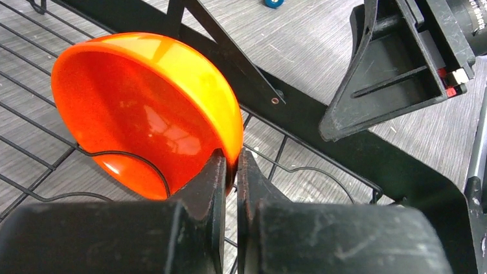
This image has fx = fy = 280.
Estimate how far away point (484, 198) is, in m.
0.303
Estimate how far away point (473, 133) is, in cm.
37.5
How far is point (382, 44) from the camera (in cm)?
19.3
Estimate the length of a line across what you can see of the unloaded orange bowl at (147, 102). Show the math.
True span ≈ 9.6 cm
Edges: (58, 58), (240, 150)
Span in the image = √((240 − 58)² + (150 − 58)²) = 204 px
